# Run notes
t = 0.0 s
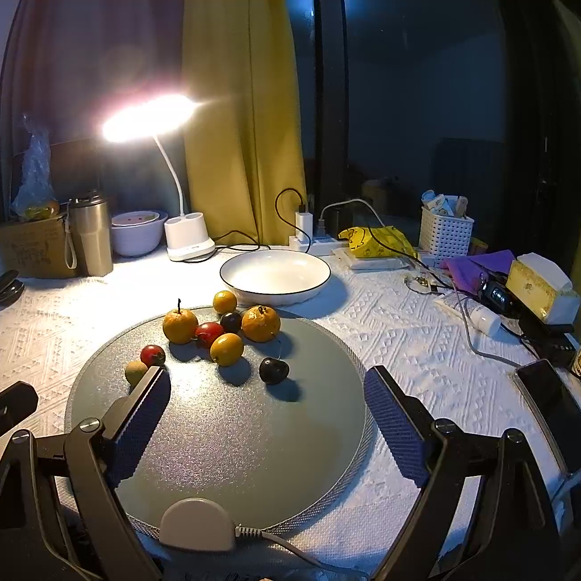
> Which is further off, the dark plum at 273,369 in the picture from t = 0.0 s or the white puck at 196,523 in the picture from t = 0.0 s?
The dark plum is further away.
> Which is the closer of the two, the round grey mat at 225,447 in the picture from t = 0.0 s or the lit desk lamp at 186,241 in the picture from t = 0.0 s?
The round grey mat sits closer.
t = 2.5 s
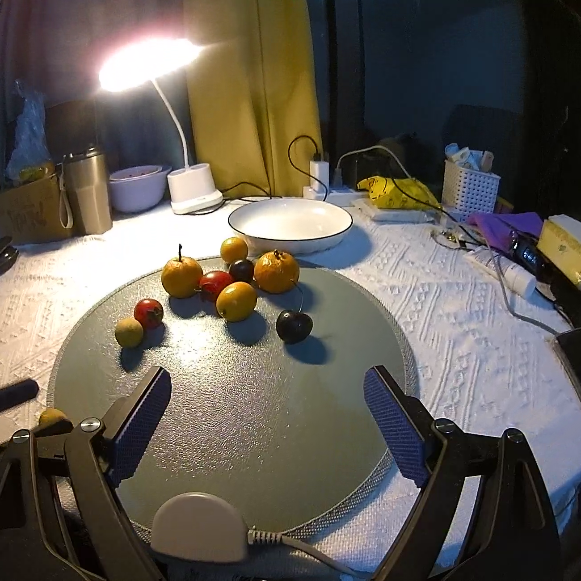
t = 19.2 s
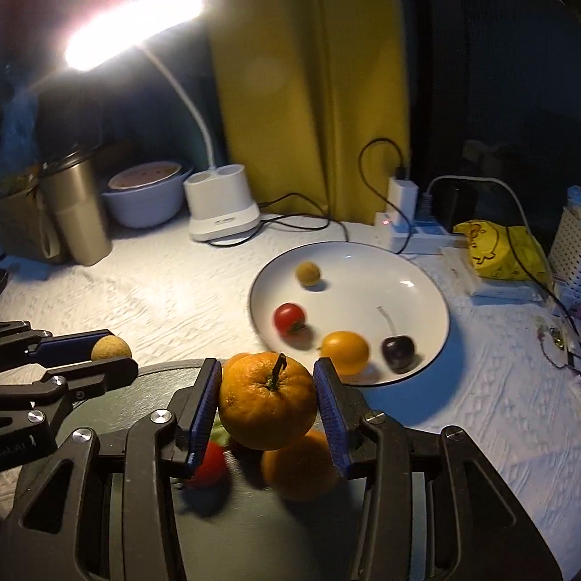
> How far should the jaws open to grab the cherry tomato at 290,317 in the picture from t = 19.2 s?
Just about 1.0 inches.
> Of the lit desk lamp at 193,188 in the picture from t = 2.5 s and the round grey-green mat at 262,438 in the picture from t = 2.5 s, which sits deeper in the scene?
The lit desk lamp.
